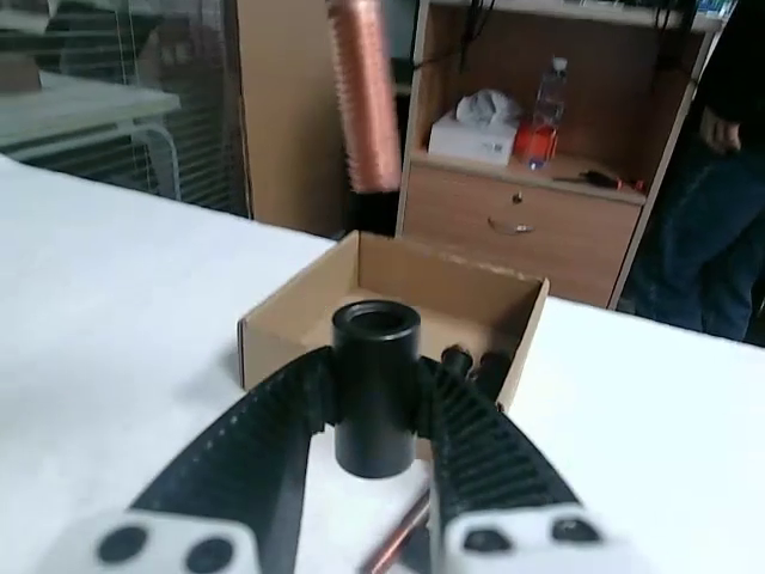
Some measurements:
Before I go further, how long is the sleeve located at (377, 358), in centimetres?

close to 4.4 cm

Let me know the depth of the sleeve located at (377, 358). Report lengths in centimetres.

Somewhere near 12.1 cm.

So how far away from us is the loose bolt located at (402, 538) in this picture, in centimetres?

Around 23.6 cm.

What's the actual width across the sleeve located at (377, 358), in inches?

Maybe 0.7 in.

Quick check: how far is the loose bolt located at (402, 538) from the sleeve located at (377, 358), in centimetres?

Best guess: 14.8 cm.

